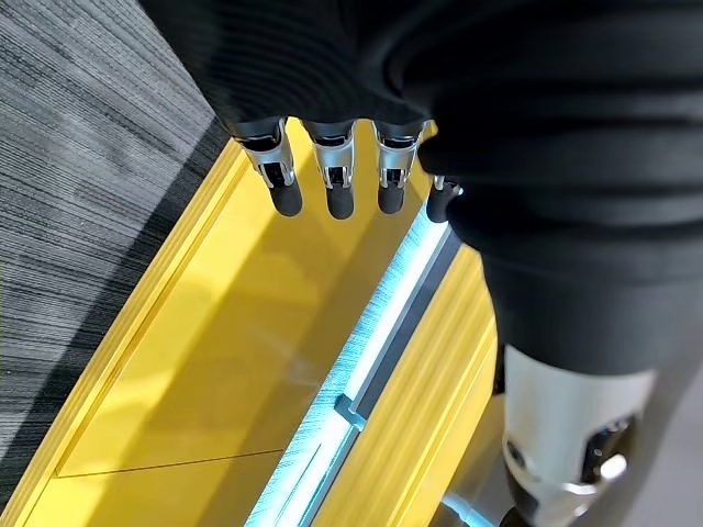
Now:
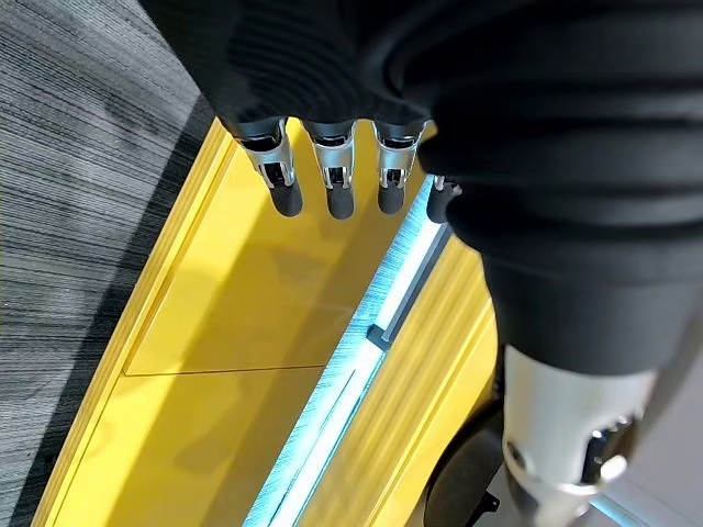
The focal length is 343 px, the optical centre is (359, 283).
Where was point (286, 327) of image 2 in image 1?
[244, 411]
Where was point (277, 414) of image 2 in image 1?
[229, 508]
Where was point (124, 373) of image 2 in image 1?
[57, 474]
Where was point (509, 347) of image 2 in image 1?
on the gripper
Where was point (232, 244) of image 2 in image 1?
[190, 330]
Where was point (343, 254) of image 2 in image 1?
[308, 331]
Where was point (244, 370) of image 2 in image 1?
[194, 462]
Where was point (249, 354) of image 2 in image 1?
[201, 443]
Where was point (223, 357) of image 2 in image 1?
[171, 449]
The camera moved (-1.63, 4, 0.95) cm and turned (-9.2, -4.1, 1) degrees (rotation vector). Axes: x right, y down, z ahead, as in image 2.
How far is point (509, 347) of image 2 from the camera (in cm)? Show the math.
Match in image 1: it moves with the camera, so can't triangulate
Depth by eye ≈ 7.0 cm
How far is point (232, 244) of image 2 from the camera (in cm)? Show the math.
Match in image 1: (190, 330)
Lens distortion: small
Corrected for the turn = (190, 330) rotated by (9.2, 4.1, -1) degrees = (221, 277)
Shift in y = 277 − 244 = 33 px
Pixels from centre = 277 − 283 = -6 px
Depth = (focal length × move down − pixels from centre × move ahead) / shift = (343 × 4 − (-6) × 0.95) / 33 = (1372 − (-5.7)) / 33 = 1377.7 / 33 = 41.7 cm
